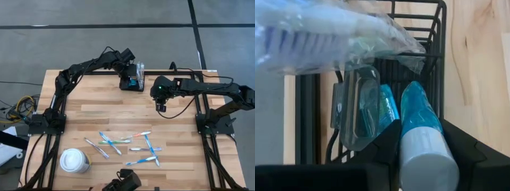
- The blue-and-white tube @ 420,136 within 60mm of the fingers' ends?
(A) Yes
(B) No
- A
